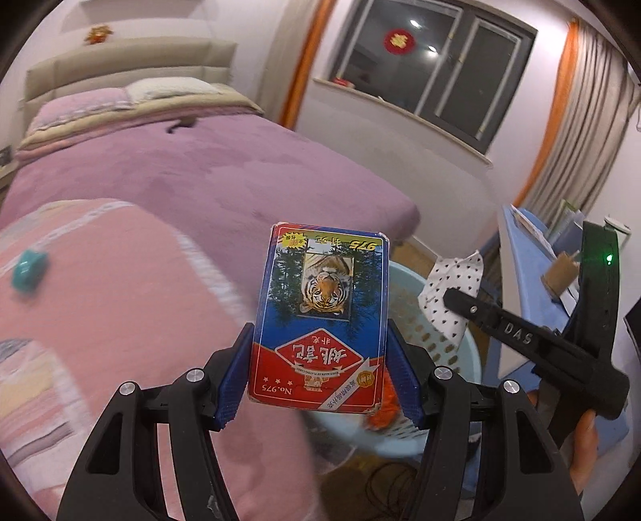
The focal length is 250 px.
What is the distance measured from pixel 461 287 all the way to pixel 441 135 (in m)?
1.719

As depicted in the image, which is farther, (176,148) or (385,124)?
(385,124)

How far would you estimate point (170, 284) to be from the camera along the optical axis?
190 mm

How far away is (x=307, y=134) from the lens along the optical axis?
2088 mm

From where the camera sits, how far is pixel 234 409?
0.076 m

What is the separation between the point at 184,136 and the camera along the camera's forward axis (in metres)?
0.928

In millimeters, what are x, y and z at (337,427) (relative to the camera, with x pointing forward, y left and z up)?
(165, -14, -128)

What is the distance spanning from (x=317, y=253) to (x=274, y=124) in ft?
5.444

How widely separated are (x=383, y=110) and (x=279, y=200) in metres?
1.470

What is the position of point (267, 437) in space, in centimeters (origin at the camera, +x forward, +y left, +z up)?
(13.7, 3.7, -11.9)

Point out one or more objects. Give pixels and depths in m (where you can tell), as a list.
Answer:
- wrapper (455,274): 0.207 m
- black cable (393,477)
- basket (467,353): 0.284 m
- pink quilt (120,301): 0.159 m

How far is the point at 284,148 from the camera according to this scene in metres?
1.105

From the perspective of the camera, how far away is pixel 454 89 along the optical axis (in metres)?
1.275

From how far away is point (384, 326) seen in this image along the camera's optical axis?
10.7 cm

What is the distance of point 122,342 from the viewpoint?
0.456ft

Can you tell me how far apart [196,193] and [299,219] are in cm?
31.3

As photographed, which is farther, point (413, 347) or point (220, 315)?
point (220, 315)

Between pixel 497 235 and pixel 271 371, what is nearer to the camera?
pixel 271 371
